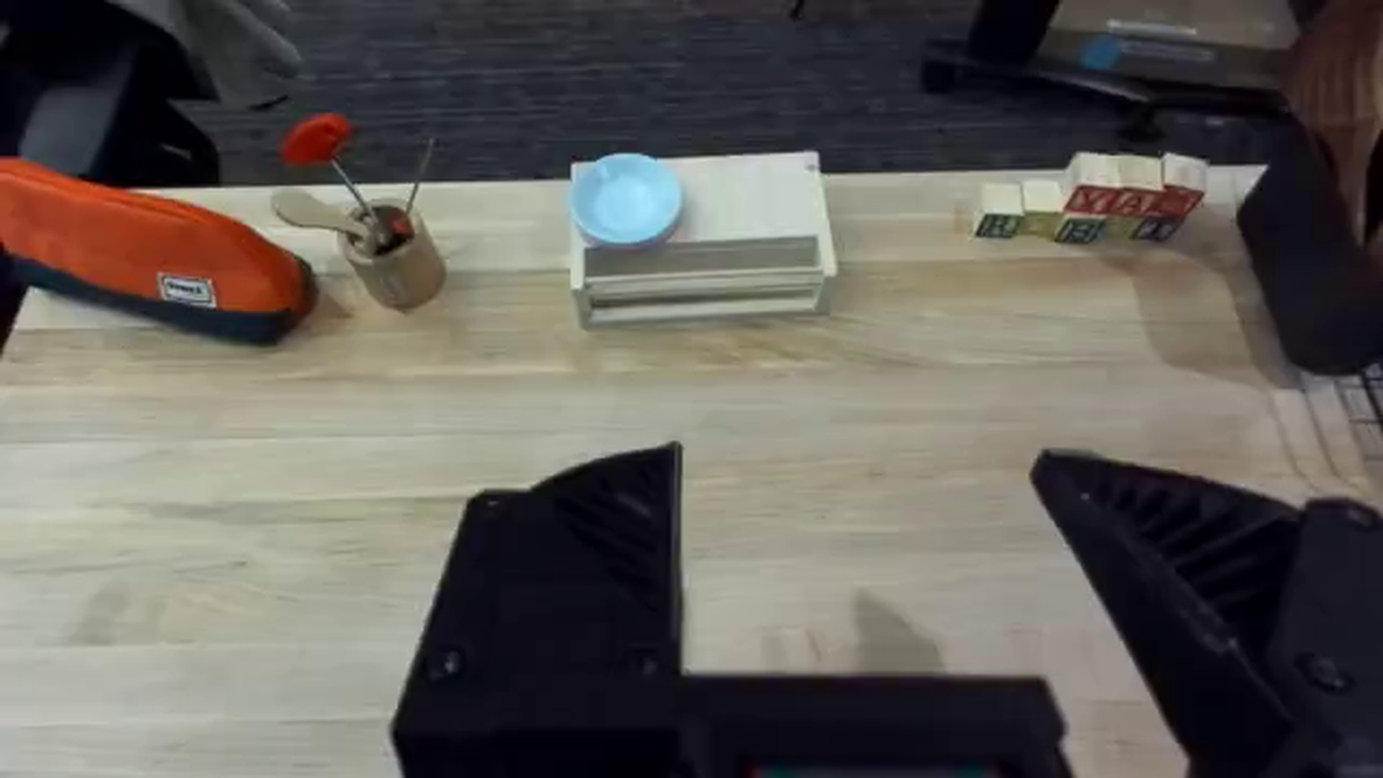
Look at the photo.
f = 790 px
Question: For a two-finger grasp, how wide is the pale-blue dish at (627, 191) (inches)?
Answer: 3.1 inches

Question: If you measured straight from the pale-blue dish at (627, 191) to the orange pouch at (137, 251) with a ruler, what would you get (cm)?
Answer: 33.9 centimeters

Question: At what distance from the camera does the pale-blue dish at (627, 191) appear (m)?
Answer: 0.562 meters

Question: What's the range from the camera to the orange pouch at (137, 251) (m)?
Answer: 0.540 meters

